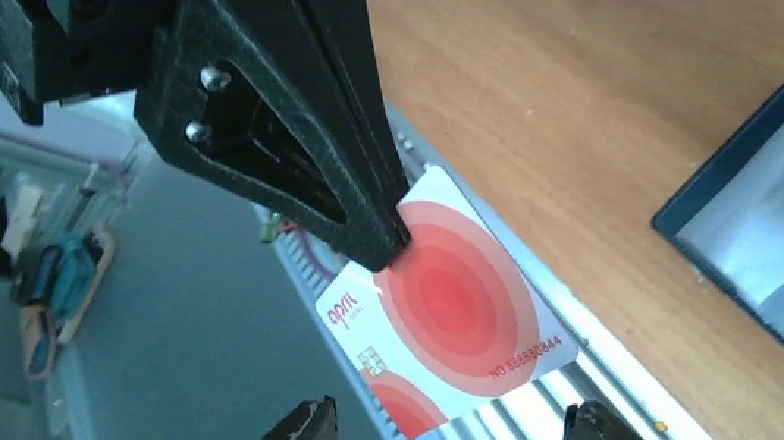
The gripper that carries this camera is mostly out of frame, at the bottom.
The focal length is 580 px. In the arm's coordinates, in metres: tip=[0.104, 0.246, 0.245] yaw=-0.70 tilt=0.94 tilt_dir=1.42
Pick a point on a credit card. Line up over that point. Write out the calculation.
Credit card: pixel (445, 330)
Going straight down, the gripper lands at: (734, 417)
Offset right in the picture ≈ -0.029 m
Offset up in the picture ≈ 0.022 m
Picture right, in the arm's axes = (cos(yaw), sin(yaw)) = (cos(-0.70), sin(-0.70)) = (0.765, -0.644)
Picture up, in the arm's axes = (-sin(yaw), cos(yaw)) = (0.644, 0.765)
Move = offset right × picture right + offset up × picture up = -0.029 × (0.765, -0.644) + 0.022 × (0.644, 0.765) = (-0.008, 0.036) m
Target = tip + move = (0.104, 0.246) + (-0.008, 0.036) = (0.096, 0.282) m
Distance to move = √((-0.008)² + 0.036²) = 0.037 m
Lined up already (within 0.02 m)? 0.037 ≥ 0.02, so no
